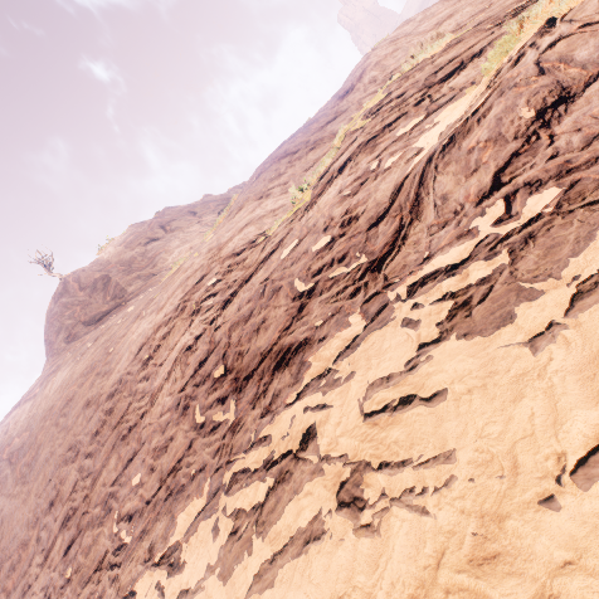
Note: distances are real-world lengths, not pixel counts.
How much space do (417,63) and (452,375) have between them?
9.29 meters

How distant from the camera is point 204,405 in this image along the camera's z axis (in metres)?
7.18

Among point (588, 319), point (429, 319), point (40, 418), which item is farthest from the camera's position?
point (40, 418)

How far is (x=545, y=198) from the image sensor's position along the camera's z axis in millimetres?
3445

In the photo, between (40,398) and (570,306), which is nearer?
(570,306)

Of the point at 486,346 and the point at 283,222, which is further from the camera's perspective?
the point at 283,222

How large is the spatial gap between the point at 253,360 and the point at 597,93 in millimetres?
5191

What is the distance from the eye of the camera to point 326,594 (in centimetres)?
236

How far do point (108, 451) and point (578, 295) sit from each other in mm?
10986

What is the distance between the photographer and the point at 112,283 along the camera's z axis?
96.3 ft

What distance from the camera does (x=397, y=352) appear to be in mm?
3518

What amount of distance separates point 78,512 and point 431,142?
11.5 meters

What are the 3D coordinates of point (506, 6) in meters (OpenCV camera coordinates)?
(4.56, -6.50, 9.16)

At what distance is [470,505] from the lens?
204 cm

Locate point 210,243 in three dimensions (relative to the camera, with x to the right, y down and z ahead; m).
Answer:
(-2.97, -1.86, 13.17)

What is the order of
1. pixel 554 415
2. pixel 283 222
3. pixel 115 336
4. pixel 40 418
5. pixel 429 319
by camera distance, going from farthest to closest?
1. pixel 40 418
2. pixel 115 336
3. pixel 283 222
4. pixel 429 319
5. pixel 554 415

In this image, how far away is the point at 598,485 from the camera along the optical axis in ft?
5.35

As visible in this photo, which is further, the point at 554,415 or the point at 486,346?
the point at 486,346

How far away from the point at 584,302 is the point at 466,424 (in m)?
0.97

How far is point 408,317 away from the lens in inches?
147

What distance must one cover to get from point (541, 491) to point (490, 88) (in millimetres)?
4514

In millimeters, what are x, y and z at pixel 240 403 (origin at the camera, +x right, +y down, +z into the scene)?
(-891, 1547, 5982)

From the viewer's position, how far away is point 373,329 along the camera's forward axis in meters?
4.16
